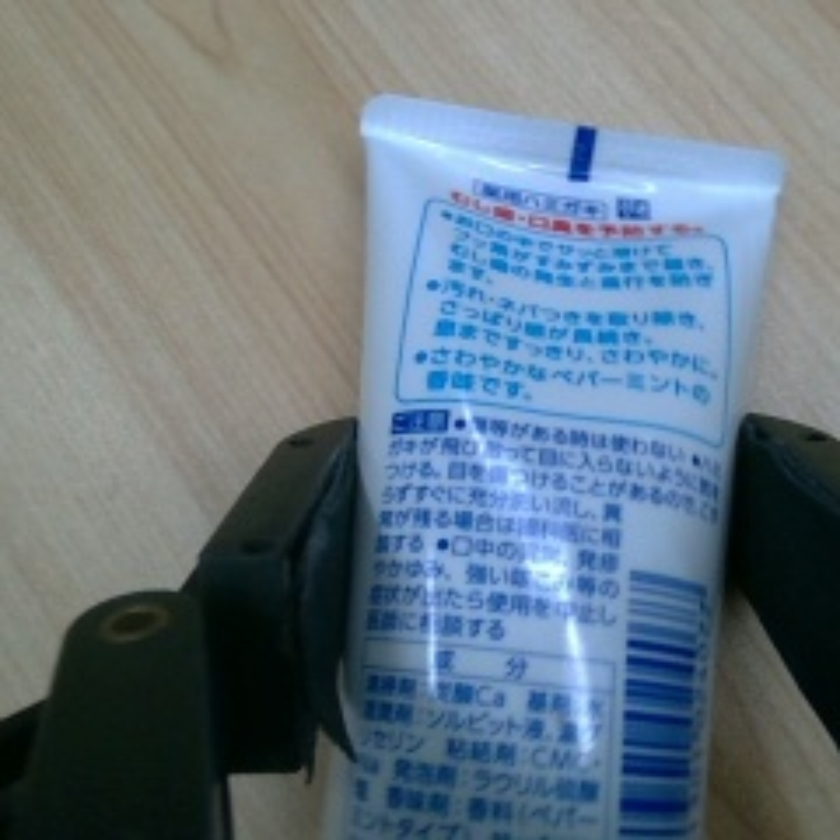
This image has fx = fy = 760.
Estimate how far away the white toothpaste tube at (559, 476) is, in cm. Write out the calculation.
Actual size ≈ 4.1 cm
Opposite edges: (363, 466), (730, 486)
Apparent size = √((730 - 363)² + (486 - 466)²) = 368 px
Depth = focal length × actual size / apparent size = 760 × 4.1 / 368 = 8.5 cm
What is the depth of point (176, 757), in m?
0.05
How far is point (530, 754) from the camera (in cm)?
7.2
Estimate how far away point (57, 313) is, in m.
0.12
